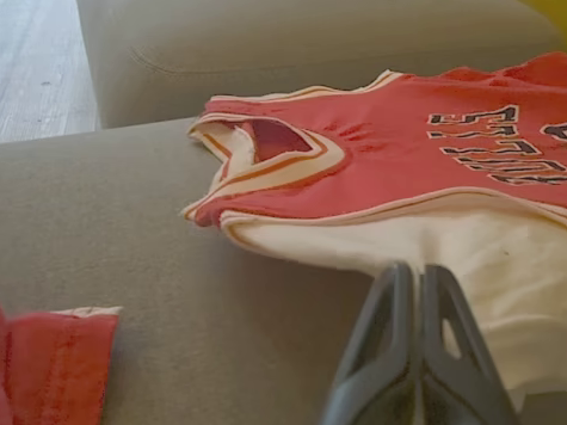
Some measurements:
Estimate how far from the lens the point at 462,31 is.
Answer: Depth: 681mm.
how far is the point at 546,333 from the point at 462,31 in real life
Answer: Approximately 601mm.
What's nearer the camera in this picture, the point at 266,49 or the point at 74,14?
Answer: The point at 266,49 is closer to the camera.
the depth at the point at 32,54?
Answer: Its depth is about 1482mm.
